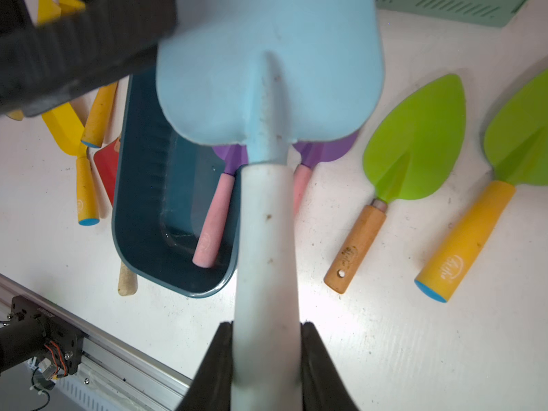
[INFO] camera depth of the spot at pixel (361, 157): 237 mm
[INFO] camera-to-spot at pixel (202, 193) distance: 303 mm
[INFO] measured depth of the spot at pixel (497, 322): 203 mm
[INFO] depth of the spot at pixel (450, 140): 205 mm
